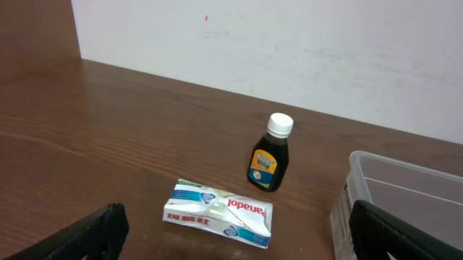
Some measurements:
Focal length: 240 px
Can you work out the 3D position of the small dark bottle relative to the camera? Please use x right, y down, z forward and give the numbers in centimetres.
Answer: (4.8, 4.3, 31.5)
